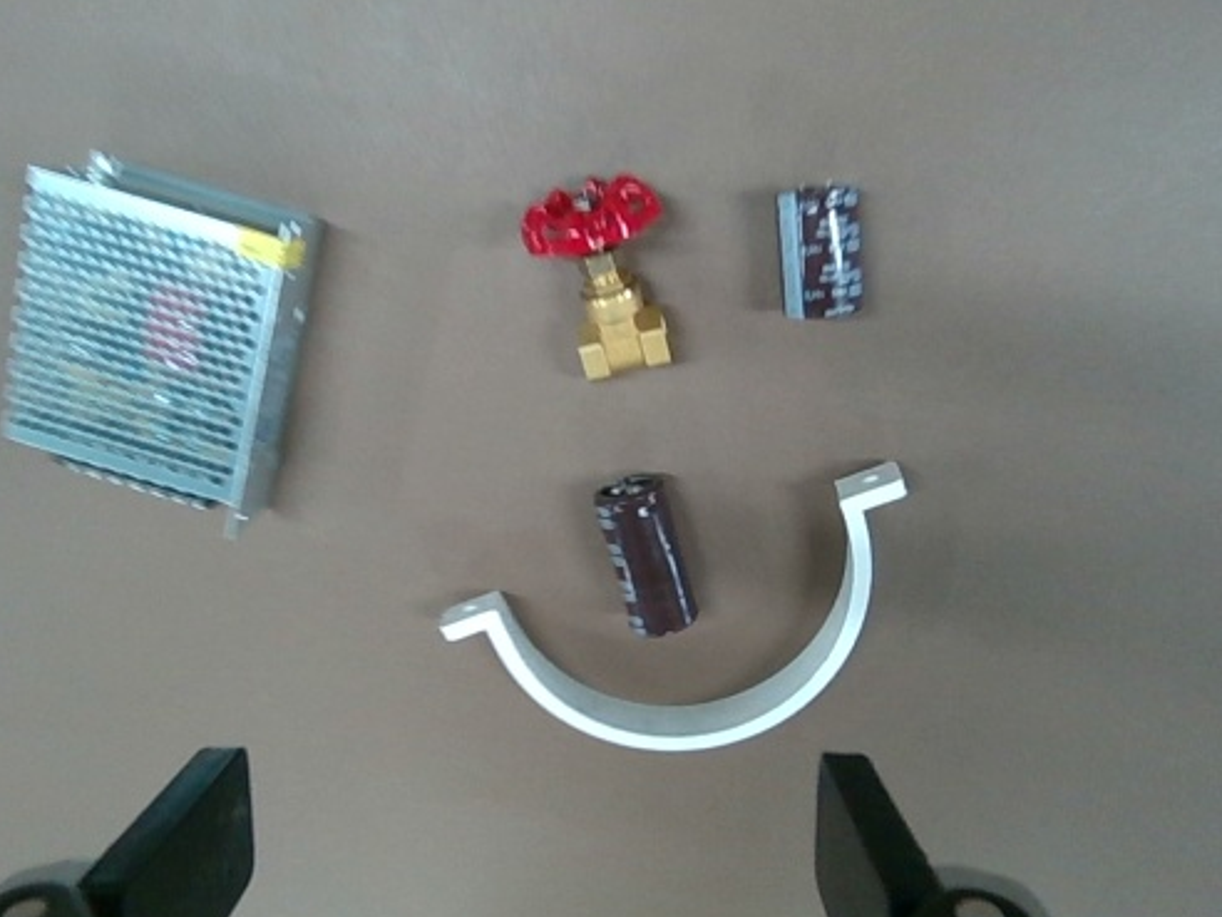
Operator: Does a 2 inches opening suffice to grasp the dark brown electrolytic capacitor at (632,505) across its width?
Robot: yes
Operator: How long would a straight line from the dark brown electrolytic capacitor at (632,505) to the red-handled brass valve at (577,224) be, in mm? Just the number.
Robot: 113
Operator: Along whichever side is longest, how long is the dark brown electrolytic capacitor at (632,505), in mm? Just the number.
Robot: 65
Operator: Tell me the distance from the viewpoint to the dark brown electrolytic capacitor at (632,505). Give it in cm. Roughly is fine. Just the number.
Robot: 38
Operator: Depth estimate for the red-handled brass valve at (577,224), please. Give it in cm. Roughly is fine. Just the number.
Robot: 34
